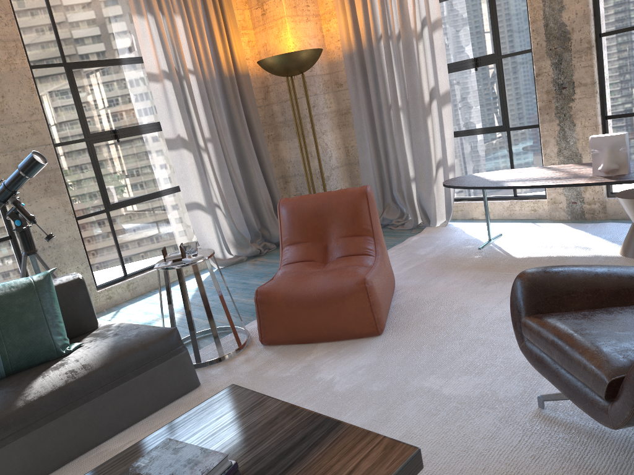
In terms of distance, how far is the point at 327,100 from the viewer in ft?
19.5

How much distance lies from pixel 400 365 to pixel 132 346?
4.41ft

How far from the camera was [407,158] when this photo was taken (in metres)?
5.29

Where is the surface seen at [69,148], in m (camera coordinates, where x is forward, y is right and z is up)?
(4.58, -2.06, 0.75)

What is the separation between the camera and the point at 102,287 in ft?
15.7

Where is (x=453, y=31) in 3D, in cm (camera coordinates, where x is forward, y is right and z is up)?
(496, 123, 186)

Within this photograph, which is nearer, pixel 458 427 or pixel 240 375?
pixel 458 427

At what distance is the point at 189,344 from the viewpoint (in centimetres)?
359

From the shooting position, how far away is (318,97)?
19.1 feet

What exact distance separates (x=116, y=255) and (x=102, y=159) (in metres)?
0.85

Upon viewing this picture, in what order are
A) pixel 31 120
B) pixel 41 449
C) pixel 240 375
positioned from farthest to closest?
pixel 31 120, pixel 240 375, pixel 41 449

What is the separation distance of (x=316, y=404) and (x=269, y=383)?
0.38 m

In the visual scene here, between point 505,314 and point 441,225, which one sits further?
point 441,225

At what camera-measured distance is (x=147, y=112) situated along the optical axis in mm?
5078

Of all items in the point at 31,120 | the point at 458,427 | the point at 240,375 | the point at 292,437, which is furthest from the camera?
the point at 31,120

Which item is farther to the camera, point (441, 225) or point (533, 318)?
point (441, 225)

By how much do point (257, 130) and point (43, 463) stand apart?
389cm

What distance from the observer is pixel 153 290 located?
5.03 meters

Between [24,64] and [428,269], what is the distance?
11.4 feet

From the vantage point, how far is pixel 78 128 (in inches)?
182

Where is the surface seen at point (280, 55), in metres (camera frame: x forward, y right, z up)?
(4.75, -0.32, 1.58)

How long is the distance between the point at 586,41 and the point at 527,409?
319 centimetres

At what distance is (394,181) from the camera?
545 cm
